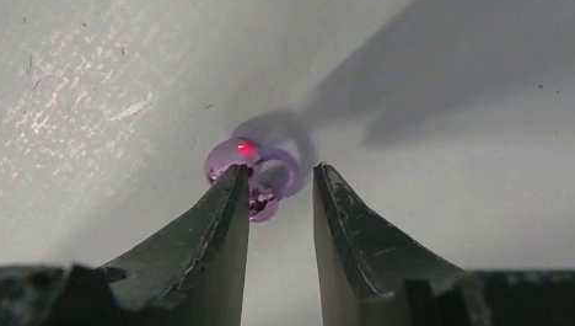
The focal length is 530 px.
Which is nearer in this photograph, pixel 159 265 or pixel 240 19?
pixel 159 265

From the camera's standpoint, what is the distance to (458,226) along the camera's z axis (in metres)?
0.166

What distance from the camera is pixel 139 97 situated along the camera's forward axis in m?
0.166

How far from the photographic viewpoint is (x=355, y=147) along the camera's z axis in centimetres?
15.7

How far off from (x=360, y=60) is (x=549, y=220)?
73mm

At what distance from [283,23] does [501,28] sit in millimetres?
54

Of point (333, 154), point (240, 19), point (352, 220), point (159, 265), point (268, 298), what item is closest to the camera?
point (159, 265)

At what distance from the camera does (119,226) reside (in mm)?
210

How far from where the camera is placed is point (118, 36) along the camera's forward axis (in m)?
0.154

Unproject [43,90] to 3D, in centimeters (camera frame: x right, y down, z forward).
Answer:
(-8.2, -2.4, 17.5)

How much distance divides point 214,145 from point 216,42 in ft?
0.123

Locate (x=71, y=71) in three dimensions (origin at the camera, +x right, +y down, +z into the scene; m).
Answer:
(-0.070, -0.029, 0.167)

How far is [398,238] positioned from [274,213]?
88 mm

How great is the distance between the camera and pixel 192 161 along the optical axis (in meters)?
0.178

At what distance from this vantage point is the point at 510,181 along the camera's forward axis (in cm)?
15.0

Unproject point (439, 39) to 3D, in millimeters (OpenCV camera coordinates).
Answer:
(38, -31, 130)

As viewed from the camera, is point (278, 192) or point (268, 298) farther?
point (268, 298)

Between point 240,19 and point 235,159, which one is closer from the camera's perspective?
point 240,19

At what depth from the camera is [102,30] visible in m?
0.154

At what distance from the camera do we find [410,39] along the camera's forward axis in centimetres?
13.2

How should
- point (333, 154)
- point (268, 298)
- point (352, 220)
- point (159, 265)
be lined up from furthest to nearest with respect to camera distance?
point (268, 298) → point (333, 154) → point (352, 220) → point (159, 265)

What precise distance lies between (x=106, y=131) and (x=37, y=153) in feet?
0.119

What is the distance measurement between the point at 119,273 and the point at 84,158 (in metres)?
0.129
